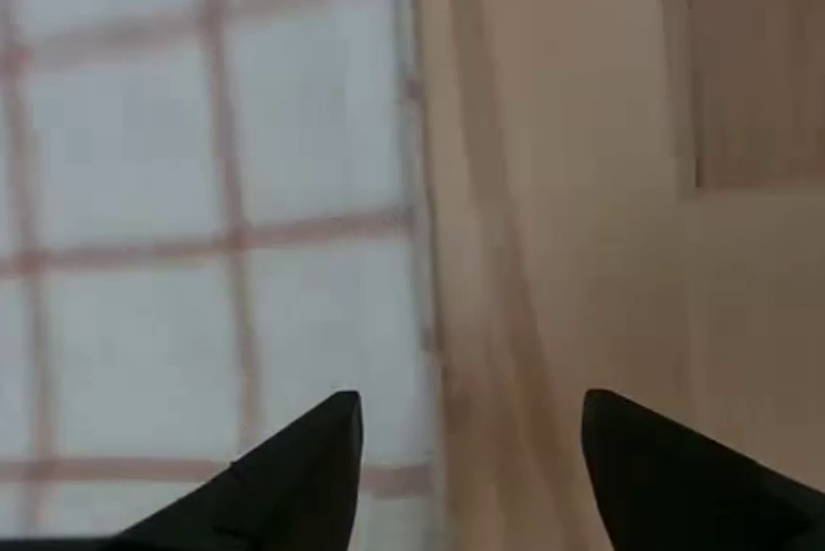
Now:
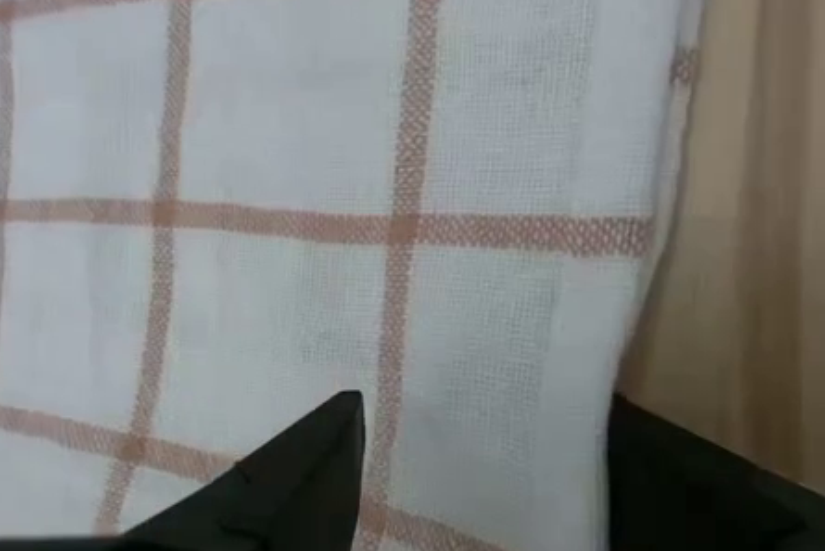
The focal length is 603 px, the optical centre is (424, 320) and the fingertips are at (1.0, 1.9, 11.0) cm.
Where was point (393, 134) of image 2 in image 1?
[209, 160]
